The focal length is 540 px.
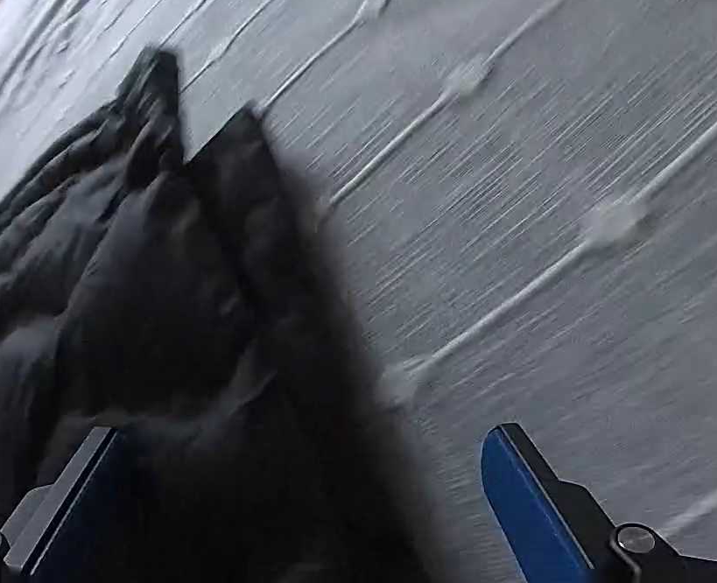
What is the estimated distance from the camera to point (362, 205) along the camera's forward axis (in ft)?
0.571

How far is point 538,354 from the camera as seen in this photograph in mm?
130

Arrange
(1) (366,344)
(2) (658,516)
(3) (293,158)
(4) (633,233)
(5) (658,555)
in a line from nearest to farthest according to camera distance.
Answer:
(5) (658,555), (2) (658,516), (4) (633,233), (1) (366,344), (3) (293,158)

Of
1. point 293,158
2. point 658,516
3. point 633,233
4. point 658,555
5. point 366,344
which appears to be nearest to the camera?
point 658,555

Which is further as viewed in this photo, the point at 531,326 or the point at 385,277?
the point at 385,277

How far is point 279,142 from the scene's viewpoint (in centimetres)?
20.7

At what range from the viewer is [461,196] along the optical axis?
0.508 feet

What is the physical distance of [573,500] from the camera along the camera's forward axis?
8.5 cm

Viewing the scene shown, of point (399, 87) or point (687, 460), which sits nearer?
point (687, 460)

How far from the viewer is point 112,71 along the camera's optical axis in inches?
13.44

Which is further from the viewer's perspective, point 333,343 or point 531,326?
point 333,343

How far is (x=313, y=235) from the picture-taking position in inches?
7.19

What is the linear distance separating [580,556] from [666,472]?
0.159ft

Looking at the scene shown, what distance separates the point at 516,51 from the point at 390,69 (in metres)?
0.049

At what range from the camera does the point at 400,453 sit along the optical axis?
0.470 feet

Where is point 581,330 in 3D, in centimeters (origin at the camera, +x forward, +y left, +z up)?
(12.5, -5.5, -0.9)

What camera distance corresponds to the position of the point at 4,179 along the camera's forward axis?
0.425 meters

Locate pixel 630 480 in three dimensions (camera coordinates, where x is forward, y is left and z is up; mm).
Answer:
(108, -63, -43)

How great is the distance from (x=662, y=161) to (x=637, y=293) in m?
0.036

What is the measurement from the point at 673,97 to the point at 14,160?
1.670ft

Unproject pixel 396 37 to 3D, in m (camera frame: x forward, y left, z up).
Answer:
(0.189, -0.016, 0.095)

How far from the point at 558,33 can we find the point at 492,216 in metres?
0.066

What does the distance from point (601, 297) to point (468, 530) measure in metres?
0.066
